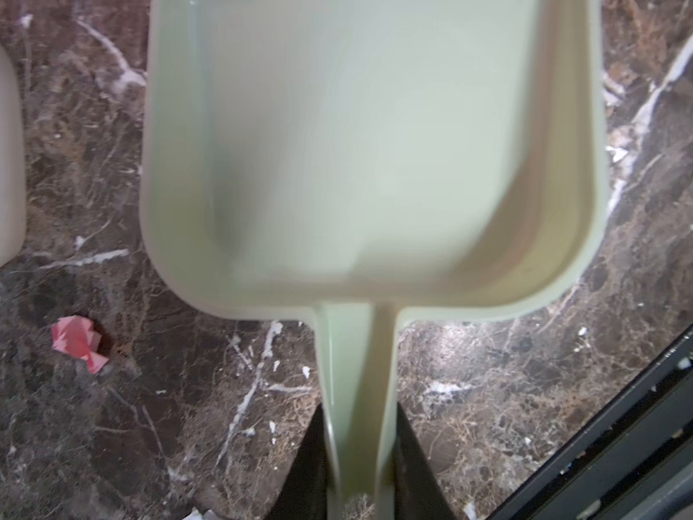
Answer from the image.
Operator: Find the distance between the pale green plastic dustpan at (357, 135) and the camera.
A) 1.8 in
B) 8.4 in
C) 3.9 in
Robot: C
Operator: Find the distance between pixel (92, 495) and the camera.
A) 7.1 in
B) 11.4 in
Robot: B
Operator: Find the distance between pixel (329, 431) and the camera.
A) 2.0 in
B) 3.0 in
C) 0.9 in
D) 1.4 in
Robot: B
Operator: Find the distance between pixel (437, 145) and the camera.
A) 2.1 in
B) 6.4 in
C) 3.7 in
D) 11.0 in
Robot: C
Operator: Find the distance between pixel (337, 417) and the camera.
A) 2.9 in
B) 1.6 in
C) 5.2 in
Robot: A
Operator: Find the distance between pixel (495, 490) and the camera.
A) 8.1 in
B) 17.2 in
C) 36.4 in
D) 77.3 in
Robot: A
